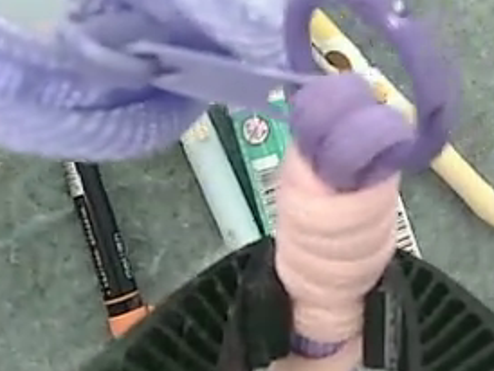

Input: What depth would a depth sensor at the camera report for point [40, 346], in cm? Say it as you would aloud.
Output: Twenty-eight centimetres.
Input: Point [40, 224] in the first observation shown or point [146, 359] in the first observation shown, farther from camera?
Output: Point [40, 224] in the first observation shown.
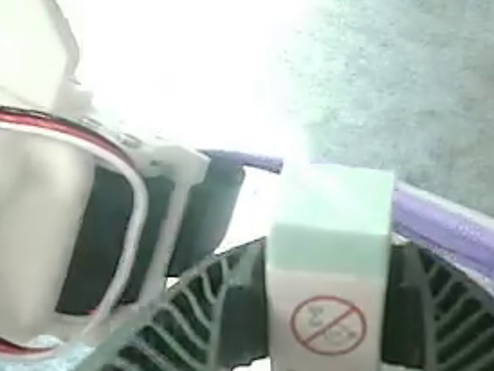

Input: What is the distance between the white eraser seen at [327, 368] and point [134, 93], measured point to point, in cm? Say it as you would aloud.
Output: Forty-three centimetres.
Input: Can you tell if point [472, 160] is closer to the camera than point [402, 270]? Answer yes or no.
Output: No.
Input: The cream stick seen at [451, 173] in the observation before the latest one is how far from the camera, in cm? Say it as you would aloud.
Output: Thirty centimetres.
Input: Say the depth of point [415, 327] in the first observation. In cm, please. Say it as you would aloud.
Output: Eleven centimetres.
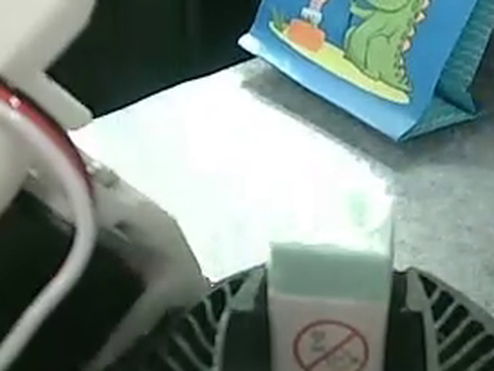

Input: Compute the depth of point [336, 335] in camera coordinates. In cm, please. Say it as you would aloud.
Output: Twelve centimetres.
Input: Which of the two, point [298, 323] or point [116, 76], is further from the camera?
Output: Point [116, 76].
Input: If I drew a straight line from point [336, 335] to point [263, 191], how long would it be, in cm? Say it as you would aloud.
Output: Thirty-nine centimetres.
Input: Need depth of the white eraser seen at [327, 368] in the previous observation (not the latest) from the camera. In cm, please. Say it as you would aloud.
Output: Thirteen centimetres.
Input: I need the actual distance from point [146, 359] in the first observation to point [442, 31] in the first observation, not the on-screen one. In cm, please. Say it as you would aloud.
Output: Twenty-four centimetres.
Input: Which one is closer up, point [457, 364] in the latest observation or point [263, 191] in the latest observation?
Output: Point [457, 364] in the latest observation.
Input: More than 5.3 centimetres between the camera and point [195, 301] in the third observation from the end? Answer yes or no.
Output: Yes.
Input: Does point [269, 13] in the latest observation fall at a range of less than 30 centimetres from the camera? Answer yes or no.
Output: No.
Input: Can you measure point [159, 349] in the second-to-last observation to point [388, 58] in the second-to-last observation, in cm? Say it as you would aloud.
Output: Thirty-nine centimetres.
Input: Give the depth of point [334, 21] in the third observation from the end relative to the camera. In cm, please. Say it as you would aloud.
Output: Thirty centimetres.
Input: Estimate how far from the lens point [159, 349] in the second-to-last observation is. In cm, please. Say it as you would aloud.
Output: Eleven centimetres.
